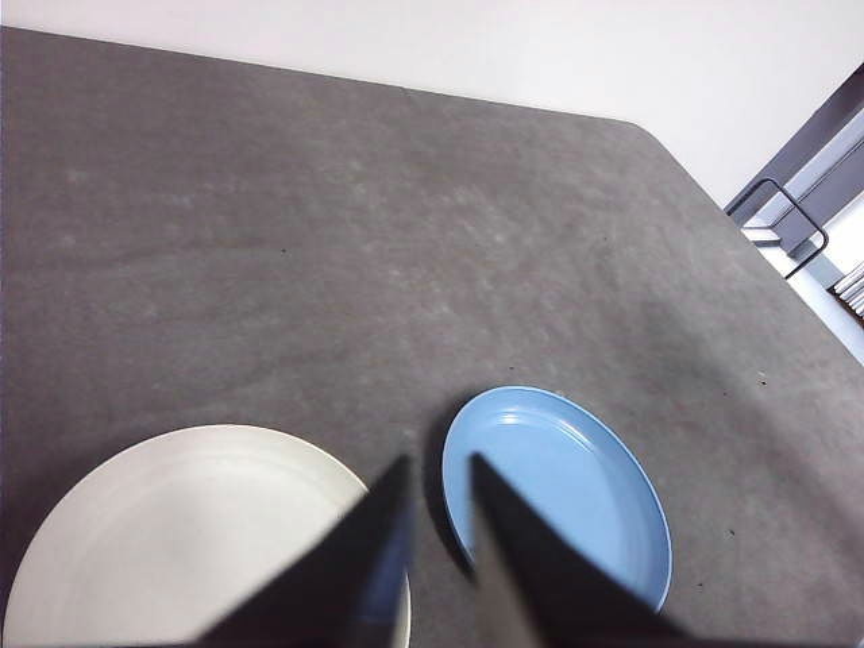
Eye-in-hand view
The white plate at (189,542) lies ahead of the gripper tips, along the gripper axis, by 18 cm.
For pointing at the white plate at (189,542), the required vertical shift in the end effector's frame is down.
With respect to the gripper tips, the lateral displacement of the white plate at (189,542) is 15 cm left.
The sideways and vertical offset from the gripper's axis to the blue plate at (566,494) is 10 cm right and 23 cm down.
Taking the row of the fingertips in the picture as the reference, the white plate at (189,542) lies below it.
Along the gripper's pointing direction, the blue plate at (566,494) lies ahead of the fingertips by 31 cm.
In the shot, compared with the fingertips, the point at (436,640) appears lower.
